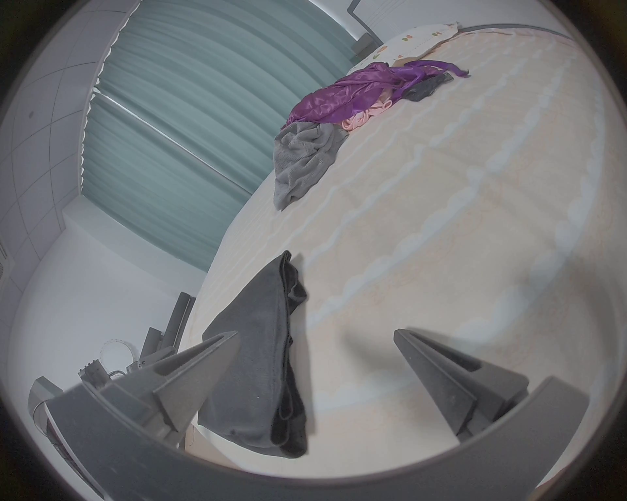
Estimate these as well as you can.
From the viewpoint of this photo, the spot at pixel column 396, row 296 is 4 inches away.
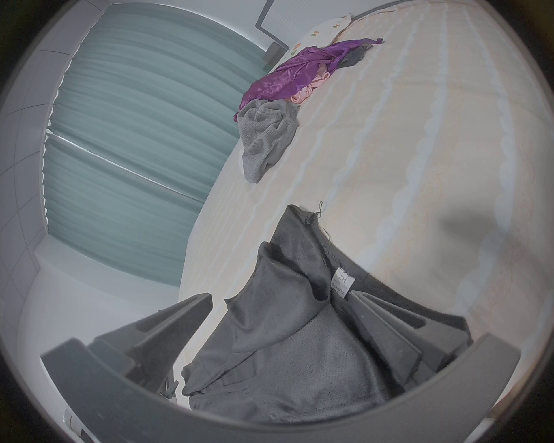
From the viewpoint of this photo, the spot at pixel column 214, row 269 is 15 inches away.
